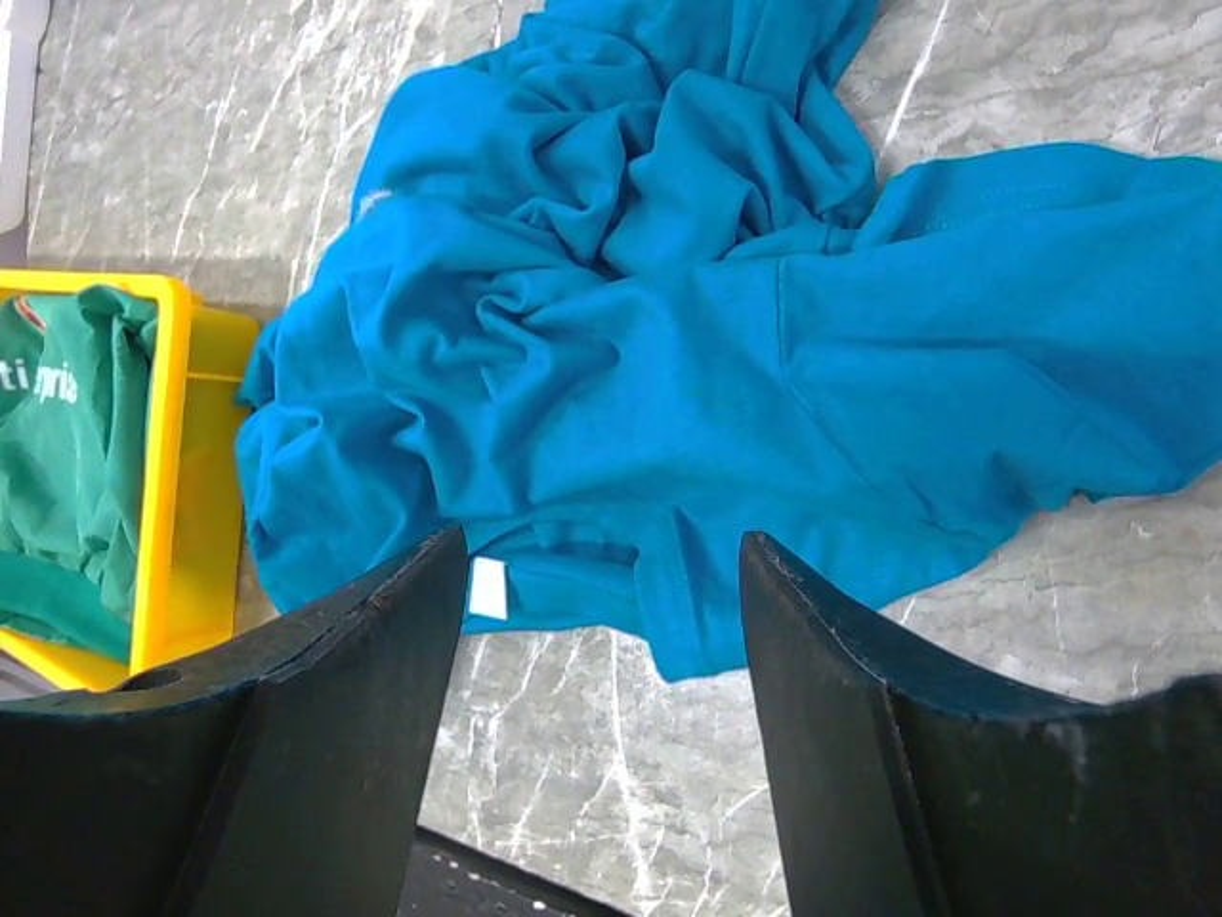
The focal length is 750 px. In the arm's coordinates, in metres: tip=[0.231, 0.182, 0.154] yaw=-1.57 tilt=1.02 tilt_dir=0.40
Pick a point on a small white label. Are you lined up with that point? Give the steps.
Small white label: pixel (489, 591)
Spot straight below the gripper: (808, 517)
Offset right in the image ≈ -0.141 m
Offset up in the image ≈ -0.036 m
Image right, in the arm's axes = (cos(yaw), sin(yaw)) = (cos(-1.57), sin(-1.57)) = (0.001, -1.000)
Image up, in the arm's axes = (-sin(yaw), cos(yaw)) = (1.000, 0.001)
Move = offset right * image right + offset up * image up = -0.141 * (0.001, -1.000) + (-0.036) * (1.000, 0.001) = (-0.036, 0.141) m
Goal = tip + move = (0.231, 0.182) + (-0.036, 0.141) = (0.195, 0.323) m
Distance to move = sqrt((-0.036)^2 + 0.141^2) = 0.146 m
Lined up (within 0.02 m)? 0.146 >= 0.02, so no
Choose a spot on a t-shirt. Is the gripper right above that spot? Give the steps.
T-shirt: pixel (73, 352)
Spot straight below the gripper: (808, 517)
Offset right in the image ≈ -0.381 m
Offset up in the image ≈ 0.080 m
Image right, in the arm's axes = (cos(yaw), sin(yaw)) = (cos(-1.57), sin(-1.57)) = (0.001, -1.000)
Image up, in the arm's axes = (-sin(yaw), cos(yaw)) = (1.000, 0.001)
Move = offset right * image right + offset up * image up = -0.381 * (0.001, -1.000) + 0.080 * (1.000, 0.001) = (0.080, 0.381) m
Goal = tip + move = (0.231, 0.182) + (0.080, 0.381) = (0.311, 0.563) m
Distance to move = sqrt(0.080^2 + 0.381^2) = 0.389 m
Lined up (within 0.02 m)? 0.389 >= 0.02, so no
